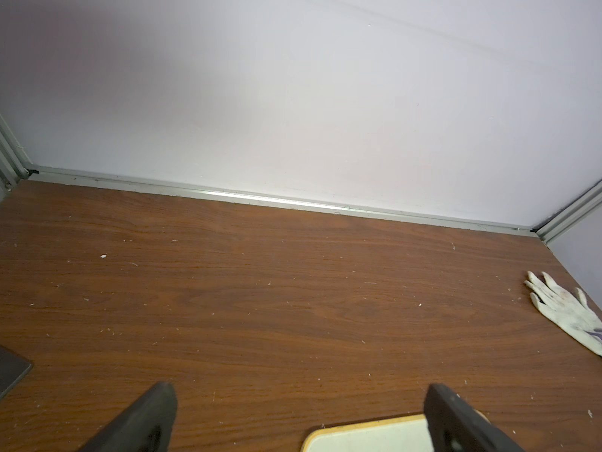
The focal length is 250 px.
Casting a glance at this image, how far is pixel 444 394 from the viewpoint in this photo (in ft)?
0.270

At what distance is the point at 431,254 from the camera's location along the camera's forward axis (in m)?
0.494

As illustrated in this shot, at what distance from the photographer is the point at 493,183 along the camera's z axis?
21.40 inches

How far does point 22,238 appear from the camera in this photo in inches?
13.55

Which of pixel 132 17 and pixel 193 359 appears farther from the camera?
pixel 132 17

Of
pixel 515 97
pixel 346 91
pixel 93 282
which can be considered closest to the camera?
pixel 93 282

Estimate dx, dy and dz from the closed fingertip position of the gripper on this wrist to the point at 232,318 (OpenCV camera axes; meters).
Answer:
(-0.090, 0.059, 0.236)

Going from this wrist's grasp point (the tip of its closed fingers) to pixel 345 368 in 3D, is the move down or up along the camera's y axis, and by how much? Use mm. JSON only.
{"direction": "down", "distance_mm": 115}

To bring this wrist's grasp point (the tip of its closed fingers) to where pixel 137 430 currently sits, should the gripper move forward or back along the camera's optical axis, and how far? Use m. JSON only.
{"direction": "back", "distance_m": 0.026}

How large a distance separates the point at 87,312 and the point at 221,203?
24.3 cm

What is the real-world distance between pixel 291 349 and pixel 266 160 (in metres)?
0.301

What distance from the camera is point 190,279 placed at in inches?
13.93

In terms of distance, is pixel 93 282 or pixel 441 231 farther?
pixel 441 231

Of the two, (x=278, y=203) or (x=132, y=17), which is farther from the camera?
(x=278, y=203)

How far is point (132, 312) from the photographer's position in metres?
0.308

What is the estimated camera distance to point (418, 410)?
0.983ft

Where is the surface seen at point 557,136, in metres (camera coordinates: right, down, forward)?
(0.473, -0.153, 0.481)

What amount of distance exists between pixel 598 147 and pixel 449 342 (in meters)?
0.487

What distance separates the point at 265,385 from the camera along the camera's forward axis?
284 millimetres

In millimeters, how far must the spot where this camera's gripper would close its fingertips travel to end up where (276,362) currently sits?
236

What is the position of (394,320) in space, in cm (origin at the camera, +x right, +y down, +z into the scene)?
(14.0, 13.5, 37.7)

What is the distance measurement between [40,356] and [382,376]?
0.390 meters

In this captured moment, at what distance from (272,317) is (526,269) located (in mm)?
543

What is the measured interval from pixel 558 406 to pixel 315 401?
0.353 meters

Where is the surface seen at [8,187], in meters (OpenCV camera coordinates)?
(-0.467, -0.058, 0.404)

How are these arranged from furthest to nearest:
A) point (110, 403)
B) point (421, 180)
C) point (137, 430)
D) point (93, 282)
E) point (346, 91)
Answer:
point (421, 180) → point (346, 91) → point (93, 282) → point (110, 403) → point (137, 430)

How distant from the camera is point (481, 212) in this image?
1.960 feet
